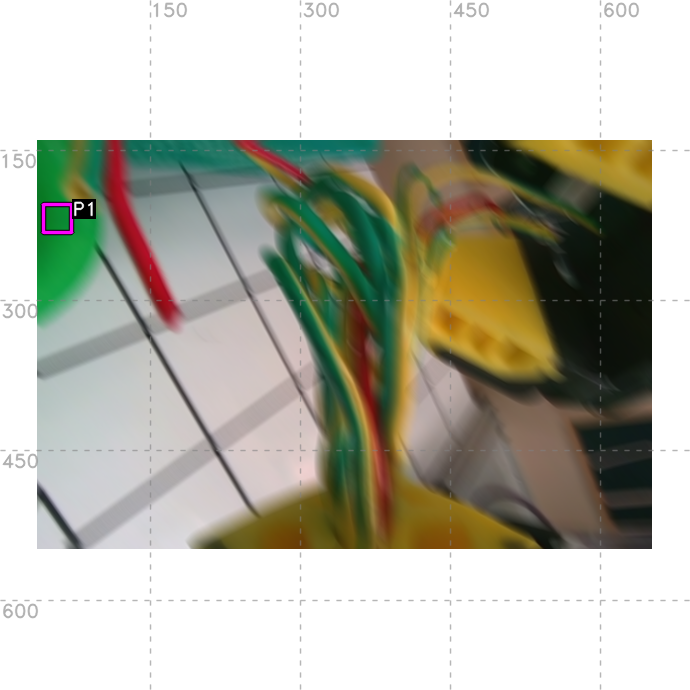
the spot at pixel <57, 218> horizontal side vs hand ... left
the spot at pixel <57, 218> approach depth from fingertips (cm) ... 11.9
